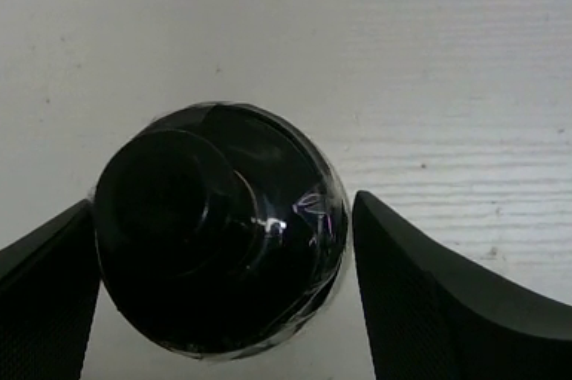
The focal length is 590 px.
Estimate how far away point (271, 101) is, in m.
0.245
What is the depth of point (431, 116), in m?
0.233
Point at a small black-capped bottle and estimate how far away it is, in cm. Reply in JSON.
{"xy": [220, 208], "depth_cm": 10.1}
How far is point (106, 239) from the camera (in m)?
0.106
